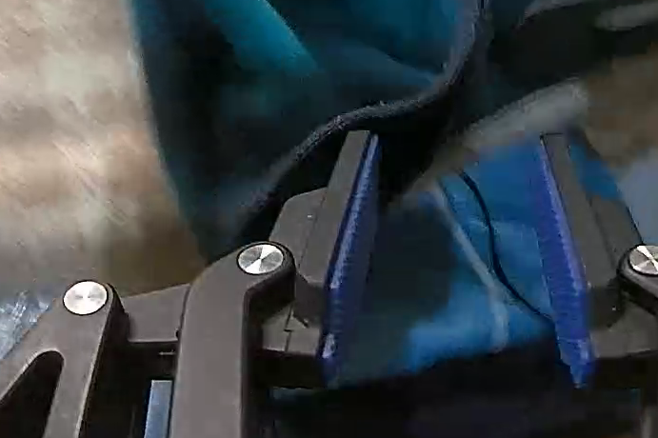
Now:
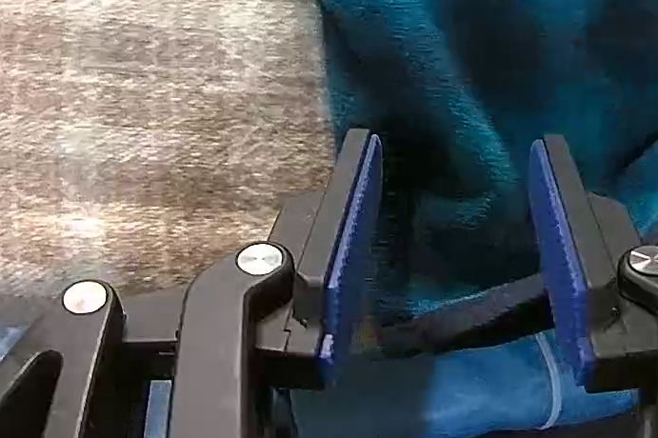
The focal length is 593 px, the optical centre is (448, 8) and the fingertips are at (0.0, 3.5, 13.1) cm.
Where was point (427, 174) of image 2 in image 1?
[224, 70]
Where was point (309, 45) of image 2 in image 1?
out of view
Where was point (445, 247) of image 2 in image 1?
[257, 146]
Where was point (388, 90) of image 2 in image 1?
out of view
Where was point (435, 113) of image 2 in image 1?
[228, 7]
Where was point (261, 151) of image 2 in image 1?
[77, 78]
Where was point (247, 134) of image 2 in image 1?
[63, 63]
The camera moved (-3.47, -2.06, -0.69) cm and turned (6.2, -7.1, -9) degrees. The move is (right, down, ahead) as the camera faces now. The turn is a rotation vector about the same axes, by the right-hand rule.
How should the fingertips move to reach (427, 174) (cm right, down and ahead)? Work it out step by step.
Match in image 1: (224, 70)
Lens distortion: too large to triangulate
Depth by eye ≈ 16.4 cm
Right of the camera = (x - centre x) × depth / focal length = (427 - 448) × 16.4 / 593 = -0.6 cm
Down from the camera = (y - centre y) × depth / focal length = (174 - 8) × 16.4 / 593 = 4.6 cm
Offset = (right, down, depth) - fingertips = (-0.6, 4.6, 16.4) - (0.0, 3.5, 13.1) = (-0.6, 1.1, 3.3) cm
Is that point where the fingertips would close? no
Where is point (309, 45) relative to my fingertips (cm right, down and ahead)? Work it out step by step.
Match in image 1: out of view, so can't triangulate
Depth by eye ≈ 17.9 cm
Right of the camera = (x - centre x) × depth / focal length = (309 - 448) × 17.9 / 593 = -4.2 cm
Down from the camera = (y - centre y) × depth / focal length = (45 - 8) × 17.9 / 593 = 1.1 cm
Offset = (right, down, depth) - fingertips = (-4.2, 1.1, 17.9) - (0.0, 3.5, 13.1) = (-4.2, -2.4, 4.8) cm
Is that point where the fingertips would close? no
